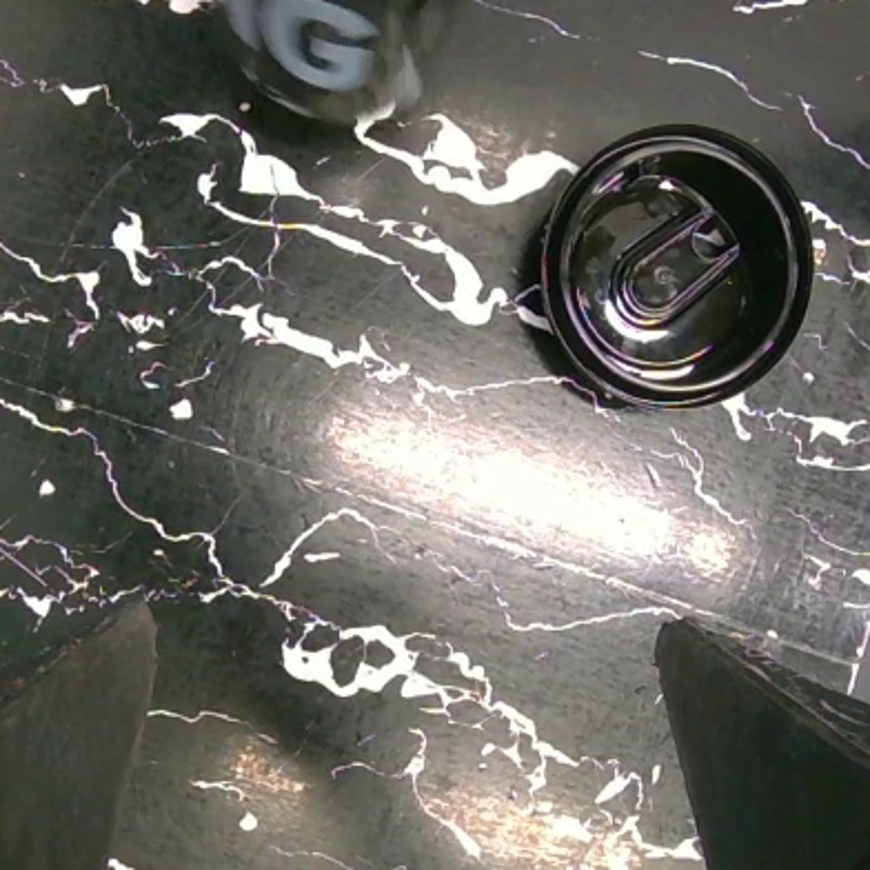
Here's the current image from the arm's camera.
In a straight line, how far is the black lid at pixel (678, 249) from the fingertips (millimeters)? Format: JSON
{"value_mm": 201}
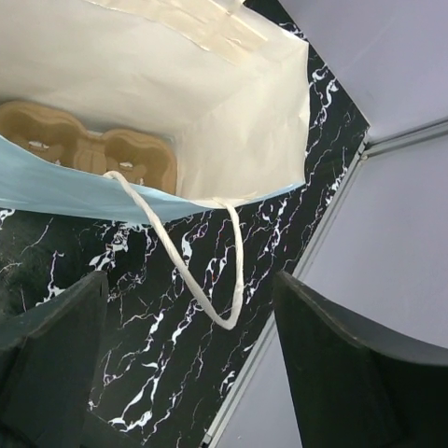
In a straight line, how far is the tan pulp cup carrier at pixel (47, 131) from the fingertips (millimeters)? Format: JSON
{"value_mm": 325}
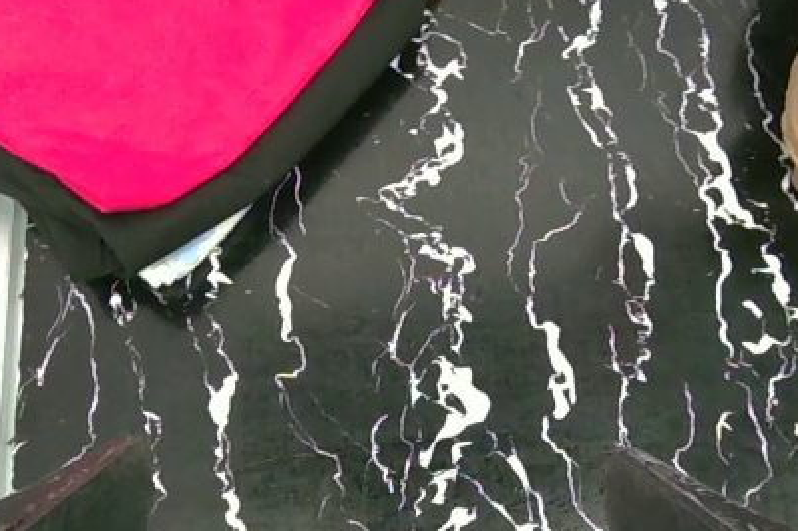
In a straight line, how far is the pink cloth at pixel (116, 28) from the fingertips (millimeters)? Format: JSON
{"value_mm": 367}
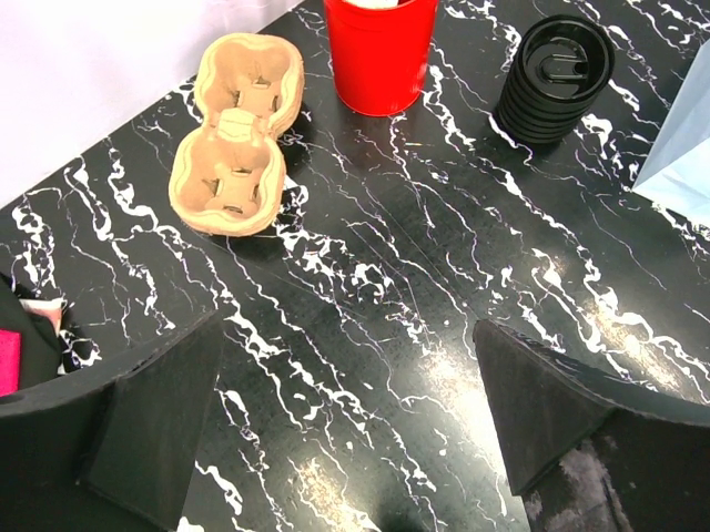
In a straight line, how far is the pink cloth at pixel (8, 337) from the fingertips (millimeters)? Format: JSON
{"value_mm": 413}
